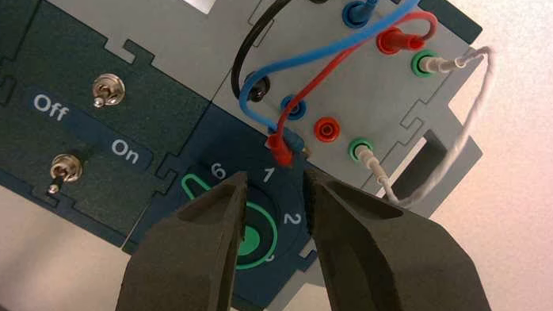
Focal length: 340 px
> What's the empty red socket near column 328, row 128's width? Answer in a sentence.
The physical width of the empty red socket near column 328, row 128 comes out to 1.5 cm.
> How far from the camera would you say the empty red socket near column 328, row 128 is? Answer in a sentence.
The camera sees the empty red socket near column 328, row 128 at a depth of 18.4 cm.
